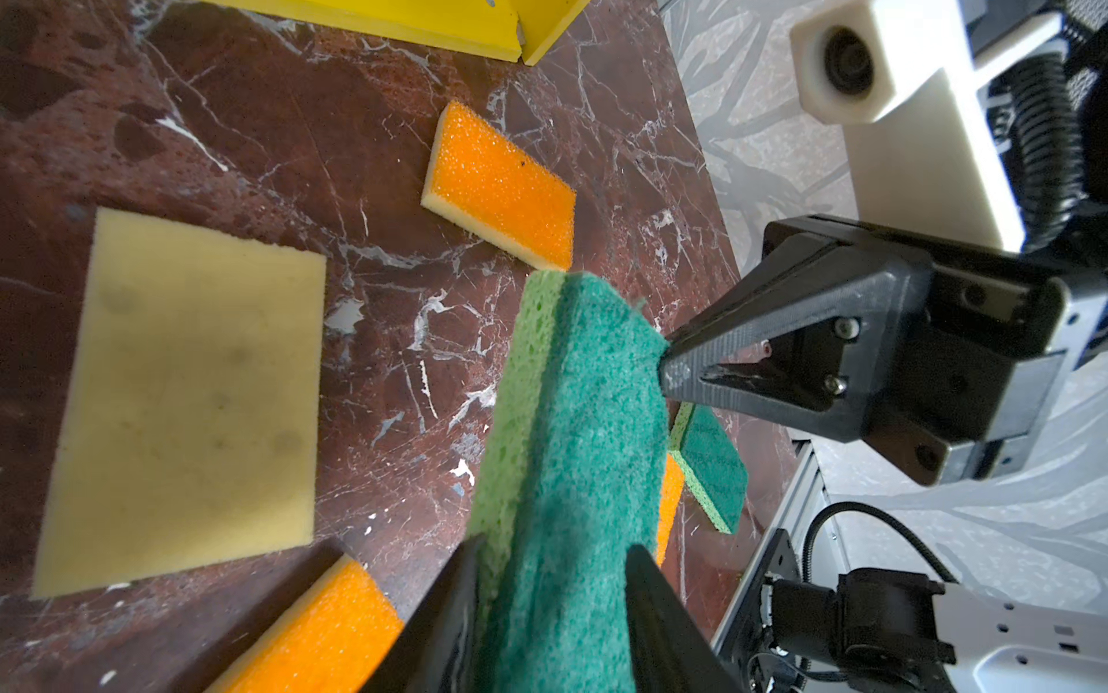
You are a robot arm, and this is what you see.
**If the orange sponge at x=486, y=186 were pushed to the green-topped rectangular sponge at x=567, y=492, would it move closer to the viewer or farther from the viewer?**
closer

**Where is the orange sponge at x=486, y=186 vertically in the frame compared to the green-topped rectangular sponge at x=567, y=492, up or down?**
up

